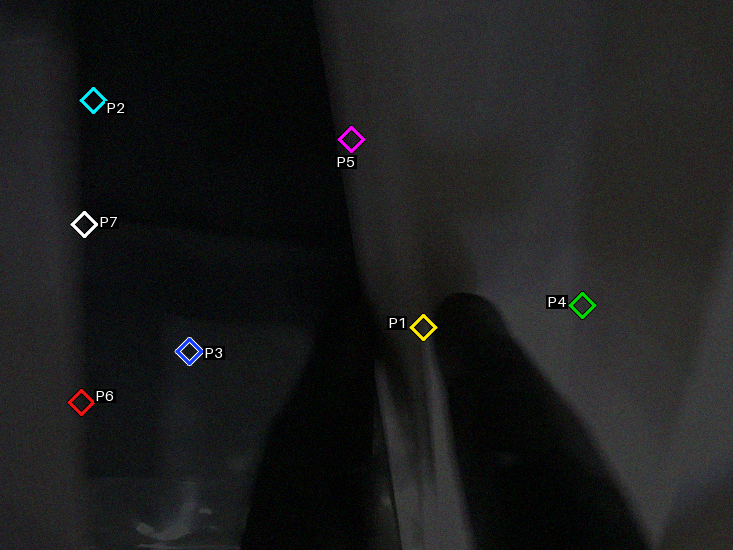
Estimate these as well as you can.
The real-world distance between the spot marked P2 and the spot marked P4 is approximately 11.1 cm.
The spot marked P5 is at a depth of 8.4 cm.
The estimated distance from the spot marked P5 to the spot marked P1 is 4.1 cm.
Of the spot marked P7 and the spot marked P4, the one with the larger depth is the spot marked P4.
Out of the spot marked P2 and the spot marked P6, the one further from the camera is the spot marked P6.
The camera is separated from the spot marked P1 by 9.7 cm.
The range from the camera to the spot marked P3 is 9.8 cm.
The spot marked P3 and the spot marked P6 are 2.8 cm apart.
